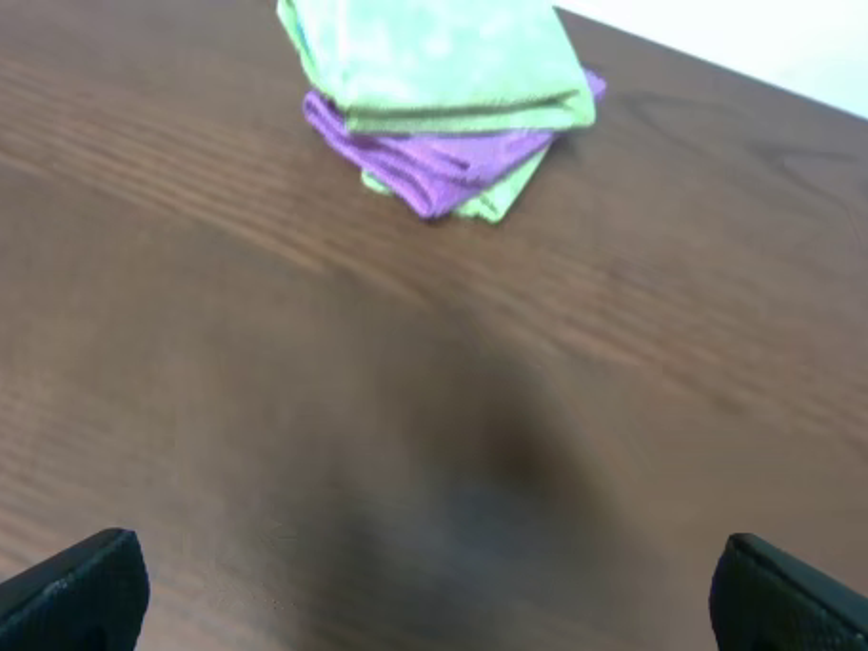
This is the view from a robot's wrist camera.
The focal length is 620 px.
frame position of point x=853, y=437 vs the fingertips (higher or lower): higher
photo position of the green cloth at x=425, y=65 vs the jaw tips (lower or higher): higher
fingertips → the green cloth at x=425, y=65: 0.279 meters
